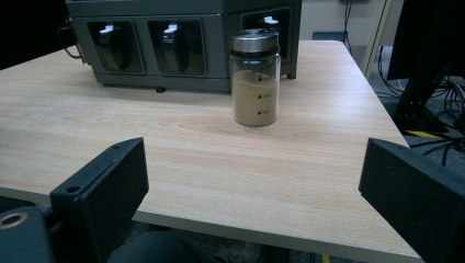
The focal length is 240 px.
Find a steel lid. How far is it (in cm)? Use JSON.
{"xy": [253, 42], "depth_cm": 23.4}
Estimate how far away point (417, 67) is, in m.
1.182
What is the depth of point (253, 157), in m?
0.237
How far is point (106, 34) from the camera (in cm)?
34.3
